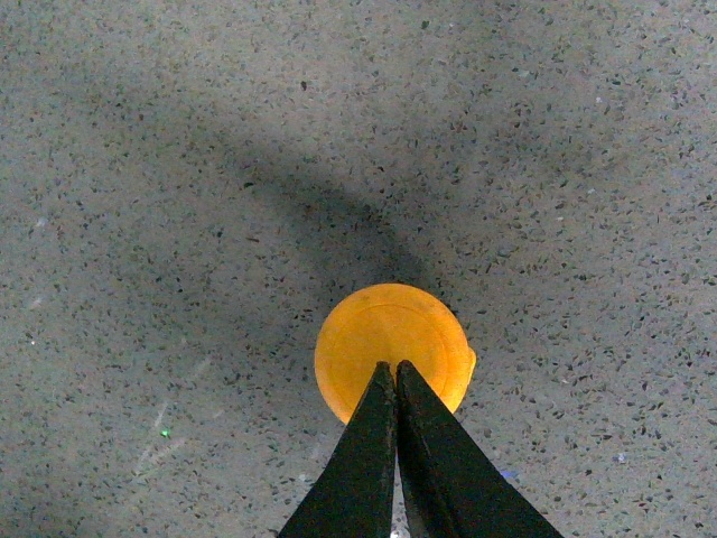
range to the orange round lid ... 0.104 metres
